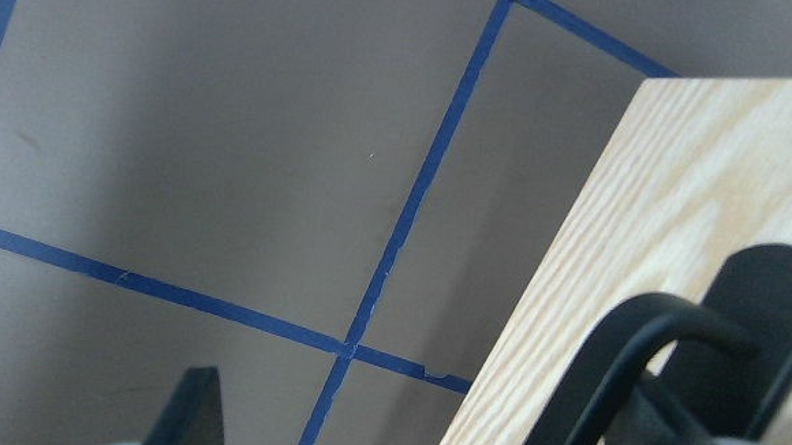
I need to move sideways to line up with the bar @ [616, 354], and the move is four centimetres right.
The scene depth at the bar @ [616, 354] is fourteen centimetres.
